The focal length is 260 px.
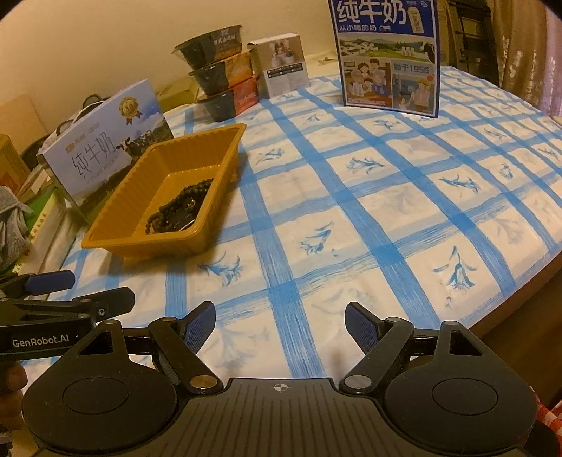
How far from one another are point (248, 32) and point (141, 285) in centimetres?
124.0

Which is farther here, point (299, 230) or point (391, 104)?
point (391, 104)

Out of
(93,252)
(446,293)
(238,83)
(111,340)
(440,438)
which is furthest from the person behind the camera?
(238,83)

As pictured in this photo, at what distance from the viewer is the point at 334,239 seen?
28.7cm

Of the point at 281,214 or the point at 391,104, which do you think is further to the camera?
the point at 391,104

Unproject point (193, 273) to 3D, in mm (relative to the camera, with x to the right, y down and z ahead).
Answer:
(-103, 36, 298)

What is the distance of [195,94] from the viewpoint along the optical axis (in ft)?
2.78

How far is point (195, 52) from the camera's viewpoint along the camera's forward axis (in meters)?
0.50

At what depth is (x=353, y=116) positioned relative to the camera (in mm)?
492

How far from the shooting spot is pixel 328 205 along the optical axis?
12.83 inches

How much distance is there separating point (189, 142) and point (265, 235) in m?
0.26

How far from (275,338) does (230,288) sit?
0.255ft

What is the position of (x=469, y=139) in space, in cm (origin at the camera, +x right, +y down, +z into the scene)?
(35.8, -19.6, 37.4)

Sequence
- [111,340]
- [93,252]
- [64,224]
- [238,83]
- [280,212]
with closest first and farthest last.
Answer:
[111,340], [280,212], [93,252], [64,224], [238,83]

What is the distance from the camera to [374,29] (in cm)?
37.1

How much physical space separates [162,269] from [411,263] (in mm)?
292

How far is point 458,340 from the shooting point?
71mm

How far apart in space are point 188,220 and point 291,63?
60.6 centimetres

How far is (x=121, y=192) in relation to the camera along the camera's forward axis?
1.222 ft

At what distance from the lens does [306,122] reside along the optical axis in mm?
515

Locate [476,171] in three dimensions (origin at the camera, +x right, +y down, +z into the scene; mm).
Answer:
(303, -111, 311)

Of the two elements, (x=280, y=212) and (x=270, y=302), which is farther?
(x=280, y=212)
